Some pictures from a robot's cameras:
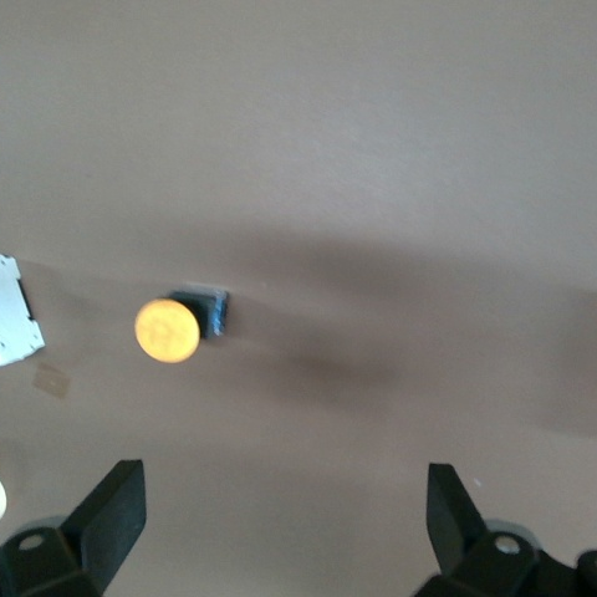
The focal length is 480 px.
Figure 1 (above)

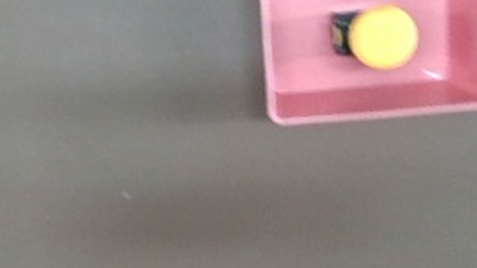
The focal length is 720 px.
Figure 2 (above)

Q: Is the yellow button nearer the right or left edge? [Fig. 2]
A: Right
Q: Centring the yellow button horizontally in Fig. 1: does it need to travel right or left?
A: Right
